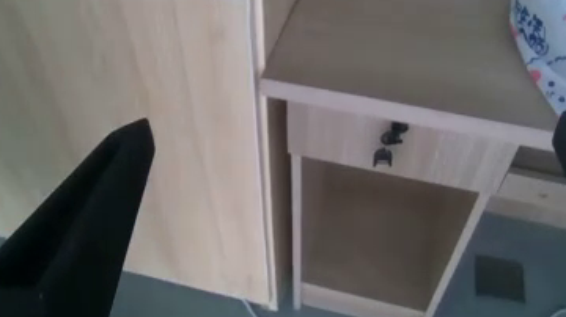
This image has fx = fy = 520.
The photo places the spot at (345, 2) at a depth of 65.4 centimetres.
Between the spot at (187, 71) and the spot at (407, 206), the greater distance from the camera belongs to the spot at (407, 206).
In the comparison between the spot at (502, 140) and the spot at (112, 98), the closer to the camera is the spot at (502, 140).
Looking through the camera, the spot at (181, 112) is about 63.8 centimetres away.
